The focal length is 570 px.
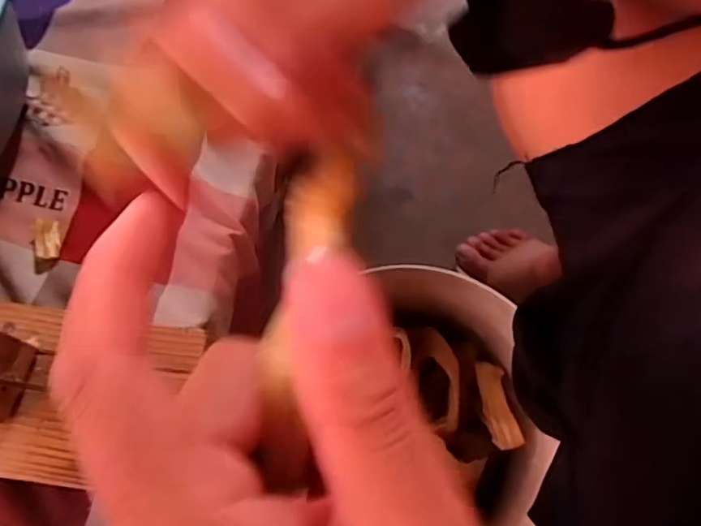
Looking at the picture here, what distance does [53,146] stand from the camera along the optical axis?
0.376 meters

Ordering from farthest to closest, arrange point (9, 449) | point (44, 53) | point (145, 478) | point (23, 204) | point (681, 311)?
point (44, 53) → point (23, 204) → point (681, 311) → point (9, 449) → point (145, 478)

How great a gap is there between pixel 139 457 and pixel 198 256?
10.21 inches

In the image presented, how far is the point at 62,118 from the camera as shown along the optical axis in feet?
1.271

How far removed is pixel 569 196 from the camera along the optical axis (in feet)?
1.243

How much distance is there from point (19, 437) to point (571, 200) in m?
0.352

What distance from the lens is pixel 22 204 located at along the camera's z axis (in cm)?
36.8

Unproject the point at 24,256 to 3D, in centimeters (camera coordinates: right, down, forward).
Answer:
(-20.2, -0.4, 35.3)

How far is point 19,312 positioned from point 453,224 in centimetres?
57.2

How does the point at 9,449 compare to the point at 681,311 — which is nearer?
the point at 9,449

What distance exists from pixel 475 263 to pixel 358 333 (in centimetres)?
63.2

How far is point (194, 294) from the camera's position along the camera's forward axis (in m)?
0.348

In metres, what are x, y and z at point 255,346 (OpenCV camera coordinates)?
(-0.024, 0.021, 0.144)

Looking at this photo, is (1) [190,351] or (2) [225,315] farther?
(2) [225,315]

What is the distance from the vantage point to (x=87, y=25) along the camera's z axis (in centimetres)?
41.3

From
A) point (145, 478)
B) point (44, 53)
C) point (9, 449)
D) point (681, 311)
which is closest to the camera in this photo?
point (145, 478)

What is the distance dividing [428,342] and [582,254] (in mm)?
198

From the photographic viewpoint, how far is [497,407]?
0.517 meters

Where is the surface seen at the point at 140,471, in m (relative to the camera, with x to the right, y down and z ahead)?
(-0.037, 0.037, 0.101)

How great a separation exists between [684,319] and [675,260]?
0.118ft

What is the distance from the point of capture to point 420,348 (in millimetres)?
553

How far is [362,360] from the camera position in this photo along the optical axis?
107mm

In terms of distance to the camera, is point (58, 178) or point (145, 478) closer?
point (145, 478)
